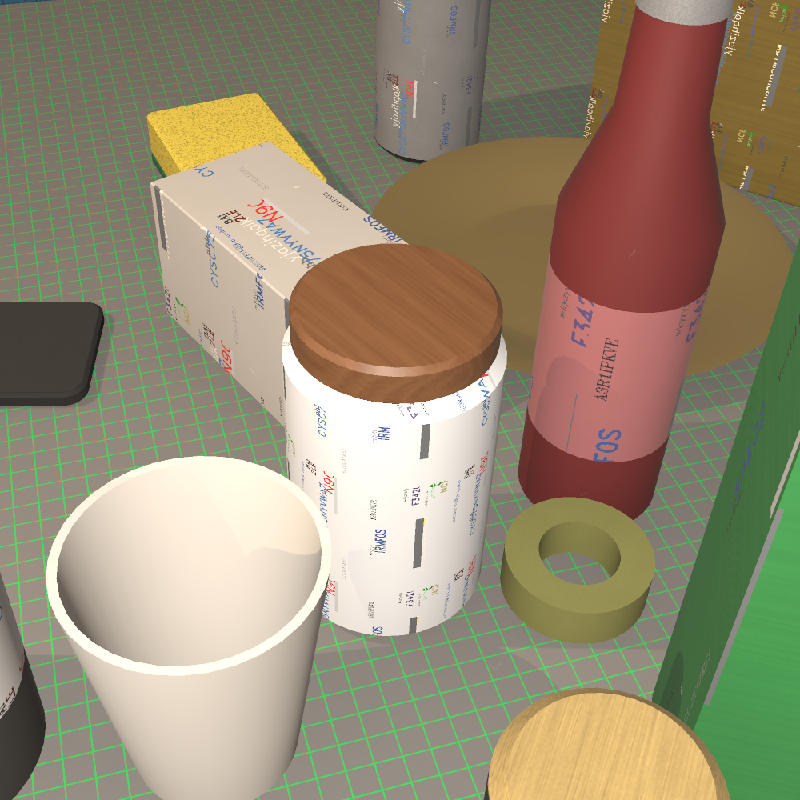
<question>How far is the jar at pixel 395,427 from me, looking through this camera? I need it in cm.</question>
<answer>35.4</answer>
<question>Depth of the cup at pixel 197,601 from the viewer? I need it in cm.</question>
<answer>39.8</answer>
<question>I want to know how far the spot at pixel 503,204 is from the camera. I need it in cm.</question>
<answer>65.2</answer>
